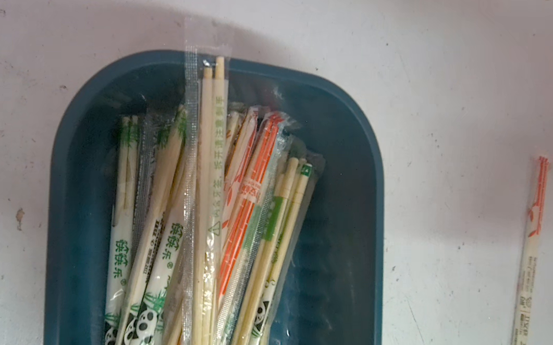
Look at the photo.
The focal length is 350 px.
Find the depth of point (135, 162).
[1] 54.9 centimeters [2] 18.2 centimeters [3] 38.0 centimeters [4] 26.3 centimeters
2
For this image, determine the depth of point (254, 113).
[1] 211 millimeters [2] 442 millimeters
1
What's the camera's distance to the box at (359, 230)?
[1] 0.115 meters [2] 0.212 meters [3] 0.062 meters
2
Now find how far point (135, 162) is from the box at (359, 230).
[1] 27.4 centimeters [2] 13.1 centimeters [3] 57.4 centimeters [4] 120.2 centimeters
2
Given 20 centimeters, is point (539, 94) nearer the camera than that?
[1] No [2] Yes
1
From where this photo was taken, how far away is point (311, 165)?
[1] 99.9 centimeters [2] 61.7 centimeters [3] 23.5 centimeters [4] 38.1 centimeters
3
